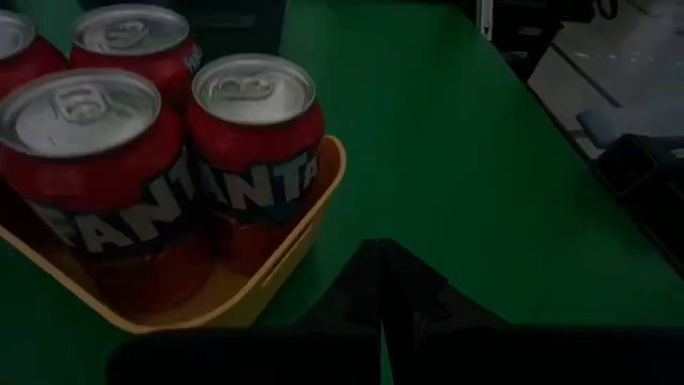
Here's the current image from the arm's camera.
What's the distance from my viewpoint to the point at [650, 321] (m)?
Approximately 0.253 m.
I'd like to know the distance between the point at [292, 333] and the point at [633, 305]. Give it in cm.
Approximately 32.5 cm.
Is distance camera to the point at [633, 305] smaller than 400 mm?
Yes.
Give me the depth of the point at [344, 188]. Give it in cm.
Approximately 29.8 cm.
